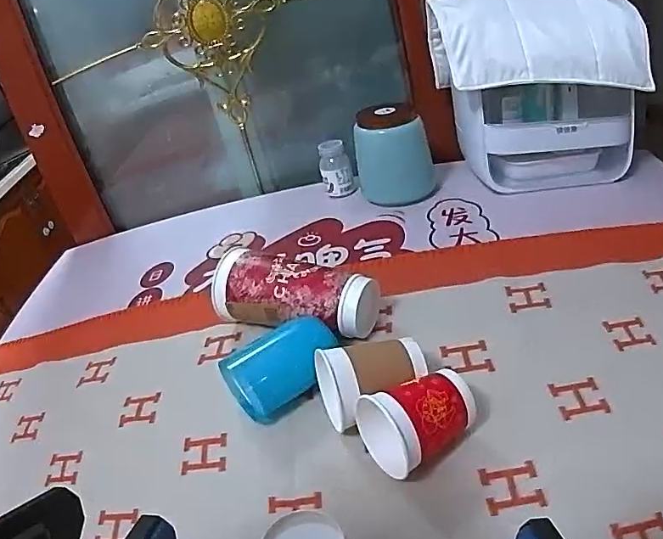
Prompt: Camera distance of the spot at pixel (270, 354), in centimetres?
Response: 47.0 centimeters

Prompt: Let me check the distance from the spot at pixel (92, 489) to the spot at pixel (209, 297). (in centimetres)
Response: 30.3 centimeters

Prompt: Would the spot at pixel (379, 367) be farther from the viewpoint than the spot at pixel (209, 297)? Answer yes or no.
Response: no

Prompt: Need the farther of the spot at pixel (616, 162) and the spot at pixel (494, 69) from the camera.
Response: the spot at pixel (616, 162)

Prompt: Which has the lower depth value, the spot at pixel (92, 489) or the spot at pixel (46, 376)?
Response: the spot at pixel (92, 489)

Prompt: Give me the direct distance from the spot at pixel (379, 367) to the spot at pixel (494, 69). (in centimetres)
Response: 43.6 centimeters

